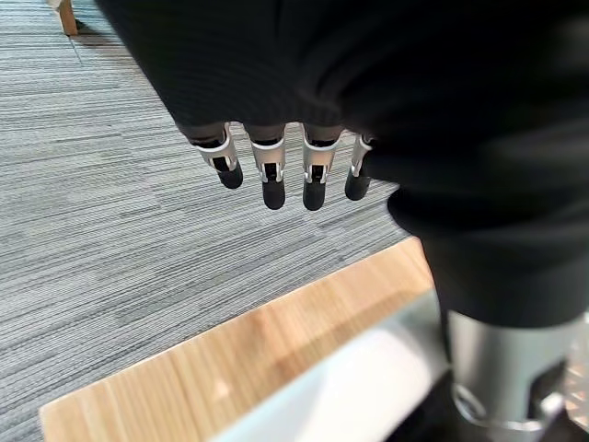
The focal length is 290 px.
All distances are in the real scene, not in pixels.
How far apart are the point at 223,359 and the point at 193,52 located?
12.4cm

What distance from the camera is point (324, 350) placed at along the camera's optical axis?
0.151 m

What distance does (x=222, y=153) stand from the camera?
0.140 meters

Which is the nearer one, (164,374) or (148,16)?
(148,16)

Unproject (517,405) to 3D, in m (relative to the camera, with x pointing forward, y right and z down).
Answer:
(0.067, 0.050, 0.039)

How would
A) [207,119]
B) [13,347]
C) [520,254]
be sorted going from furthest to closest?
[13,347], [207,119], [520,254]

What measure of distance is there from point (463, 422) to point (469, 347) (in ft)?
0.080

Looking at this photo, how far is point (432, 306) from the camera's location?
0.271 ft

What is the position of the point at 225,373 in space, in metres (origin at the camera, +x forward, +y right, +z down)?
(0.133, -0.035, 0.063)

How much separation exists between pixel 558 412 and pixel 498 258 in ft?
0.164

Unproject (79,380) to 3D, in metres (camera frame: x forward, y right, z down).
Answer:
(0.453, -0.348, 0.225)

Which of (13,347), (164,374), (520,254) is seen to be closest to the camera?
(520,254)

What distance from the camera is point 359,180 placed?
0.161m

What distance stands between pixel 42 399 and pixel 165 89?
0.572 metres

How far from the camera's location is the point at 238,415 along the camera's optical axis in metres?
0.124

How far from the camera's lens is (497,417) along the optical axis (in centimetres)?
7.0

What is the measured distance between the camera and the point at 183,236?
61.9 cm

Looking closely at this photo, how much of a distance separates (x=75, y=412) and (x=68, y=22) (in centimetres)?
104.6

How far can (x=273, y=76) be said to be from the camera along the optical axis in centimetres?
6.7

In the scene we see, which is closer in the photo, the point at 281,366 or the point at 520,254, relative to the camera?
the point at 520,254

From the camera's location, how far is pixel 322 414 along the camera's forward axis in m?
0.070

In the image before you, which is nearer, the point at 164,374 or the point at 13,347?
the point at 164,374

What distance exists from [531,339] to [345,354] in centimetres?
4.2
